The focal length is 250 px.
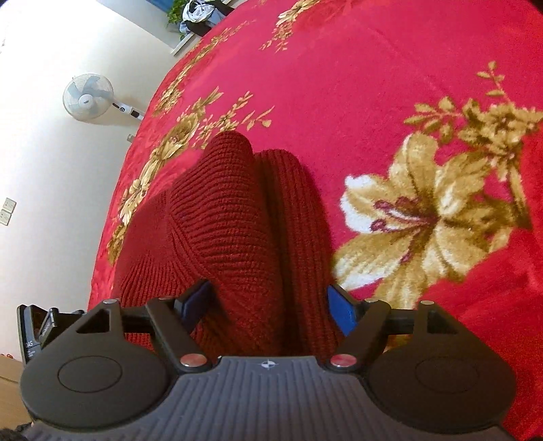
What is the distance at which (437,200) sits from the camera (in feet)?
0.461

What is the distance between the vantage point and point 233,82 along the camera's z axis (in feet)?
1.504

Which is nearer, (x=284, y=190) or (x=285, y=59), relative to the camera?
(x=284, y=190)

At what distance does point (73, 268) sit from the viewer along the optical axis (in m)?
1.366

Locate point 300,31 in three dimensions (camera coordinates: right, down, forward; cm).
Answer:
(5.8, -37.8, 37.7)

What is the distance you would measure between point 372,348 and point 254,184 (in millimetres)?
132

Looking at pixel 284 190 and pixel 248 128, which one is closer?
pixel 284 190

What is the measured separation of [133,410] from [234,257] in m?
0.113

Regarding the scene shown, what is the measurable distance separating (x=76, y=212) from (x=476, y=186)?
2.103 metres

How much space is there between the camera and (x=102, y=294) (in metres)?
0.550

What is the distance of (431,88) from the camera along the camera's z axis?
0.168 meters

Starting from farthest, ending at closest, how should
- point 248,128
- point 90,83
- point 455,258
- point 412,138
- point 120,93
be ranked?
point 120,93 > point 90,83 > point 248,128 > point 412,138 > point 455,258

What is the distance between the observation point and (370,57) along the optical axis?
0.232 meters

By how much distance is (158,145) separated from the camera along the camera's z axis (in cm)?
64.7

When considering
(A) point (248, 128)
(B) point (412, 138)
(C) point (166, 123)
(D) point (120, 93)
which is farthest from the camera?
(D) point (120, 93)

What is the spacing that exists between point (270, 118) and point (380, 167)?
178 mm

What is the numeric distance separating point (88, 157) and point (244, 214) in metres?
2.224

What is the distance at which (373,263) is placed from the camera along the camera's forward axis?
0.157 m

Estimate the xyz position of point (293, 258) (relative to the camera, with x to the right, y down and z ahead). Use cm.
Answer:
(1.5, 1.9, 16.2)

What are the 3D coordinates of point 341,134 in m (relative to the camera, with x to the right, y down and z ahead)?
(0.065, -0.088, 0.217)

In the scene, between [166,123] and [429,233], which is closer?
[429,233]

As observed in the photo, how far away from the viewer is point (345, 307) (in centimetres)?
10.9

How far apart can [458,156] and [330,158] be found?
112 millimetres
